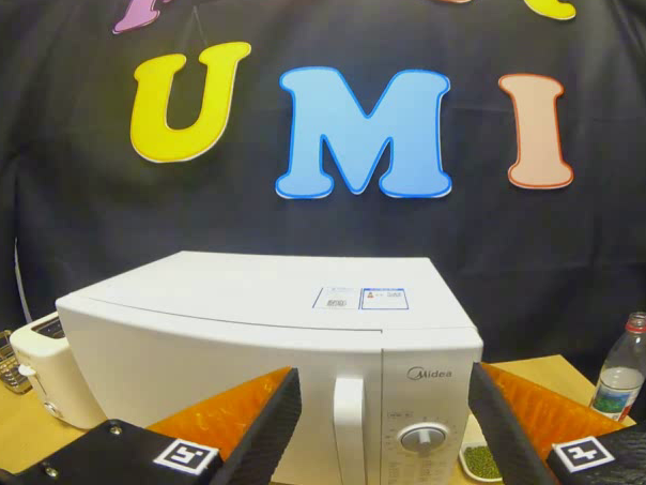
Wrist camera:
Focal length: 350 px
Operator: Which is farther from the spot the photo was taken from, the white microwave at column 251, row 348 or the point at column 203, row 182? Answer in JSON.
Robot: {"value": "point at column 203, row 182"}
Operator: Distance from camera: which is greater, the point at column 160, row 439 or the round control dial at column 423, row 437? Answer in JSON.
Robot: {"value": "round control dial at column 423, row 437"}
Operator: Is the camera closer to the point at column 456, row 72 than to the red cap at column 636, row 326? Answer in JSON.
Robot: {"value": false}
Operator: Tell me the distance between the white microwave at column 251, row 348 and the red cap at column 636, row 326. Measure in centimetres. Answer in JSON.
Robot: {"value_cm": 36.5}
